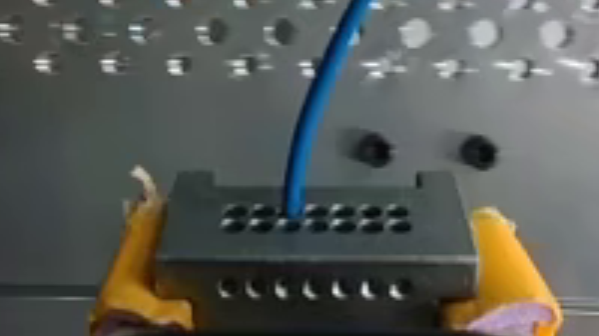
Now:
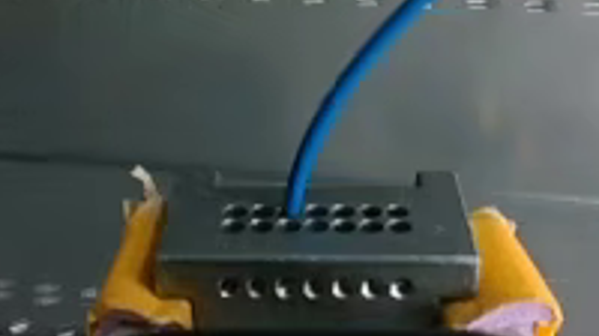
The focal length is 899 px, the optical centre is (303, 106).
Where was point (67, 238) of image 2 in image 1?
out of view
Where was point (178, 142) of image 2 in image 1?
out of view
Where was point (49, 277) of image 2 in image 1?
out of view
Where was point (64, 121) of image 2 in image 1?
out of view
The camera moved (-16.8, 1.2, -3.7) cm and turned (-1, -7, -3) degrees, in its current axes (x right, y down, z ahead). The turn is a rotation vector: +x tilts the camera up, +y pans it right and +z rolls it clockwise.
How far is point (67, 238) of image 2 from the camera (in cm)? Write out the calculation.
In image 1: out of view, so can't triangulate
Estimated depth ≈ 36.2 cm
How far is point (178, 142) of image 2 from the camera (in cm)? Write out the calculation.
In image 1: out of view, so can't triangulate
Estimated depth ≈ 34.9 cm
